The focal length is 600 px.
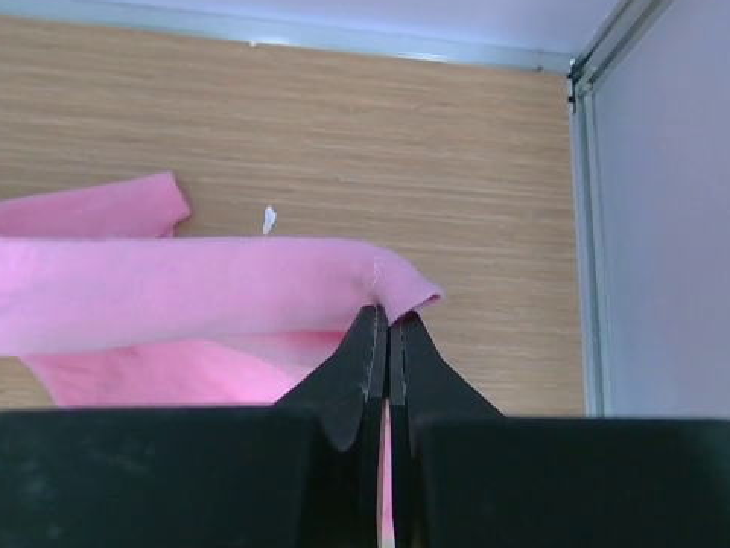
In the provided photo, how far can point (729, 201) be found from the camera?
42.3 cm

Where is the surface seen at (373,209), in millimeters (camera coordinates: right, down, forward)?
(9, -62, 569)

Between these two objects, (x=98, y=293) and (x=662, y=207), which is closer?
(x=98, y=293)

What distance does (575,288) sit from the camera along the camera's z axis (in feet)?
1.86

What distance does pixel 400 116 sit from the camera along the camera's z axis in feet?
1.96

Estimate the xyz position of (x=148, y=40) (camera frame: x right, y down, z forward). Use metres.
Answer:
(-0.215, -0.232, 0.592)

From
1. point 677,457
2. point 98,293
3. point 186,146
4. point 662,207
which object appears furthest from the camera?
point 186,146

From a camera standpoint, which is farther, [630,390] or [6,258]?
[630,390]

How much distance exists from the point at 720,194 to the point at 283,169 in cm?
37.6

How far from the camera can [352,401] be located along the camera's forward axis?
8.7 cm

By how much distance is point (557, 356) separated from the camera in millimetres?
550

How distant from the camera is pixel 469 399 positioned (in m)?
0.09

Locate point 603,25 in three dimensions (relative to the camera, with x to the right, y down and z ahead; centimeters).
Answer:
(24.7, -25.7, 58.9)

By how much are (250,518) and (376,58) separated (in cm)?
62.5

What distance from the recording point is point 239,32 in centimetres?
60.4

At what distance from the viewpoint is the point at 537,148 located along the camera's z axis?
1.973ft

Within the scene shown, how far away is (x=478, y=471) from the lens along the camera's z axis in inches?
1.30

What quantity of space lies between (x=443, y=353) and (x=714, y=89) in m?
0.31

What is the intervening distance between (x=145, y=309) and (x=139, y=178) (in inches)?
13.94

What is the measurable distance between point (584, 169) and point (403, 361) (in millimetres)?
574

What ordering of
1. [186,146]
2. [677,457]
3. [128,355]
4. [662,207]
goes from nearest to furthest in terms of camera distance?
[677,457], [128,355], [662,207], [186,146]

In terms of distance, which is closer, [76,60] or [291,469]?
[291,469]

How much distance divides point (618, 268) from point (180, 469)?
23.95 inches
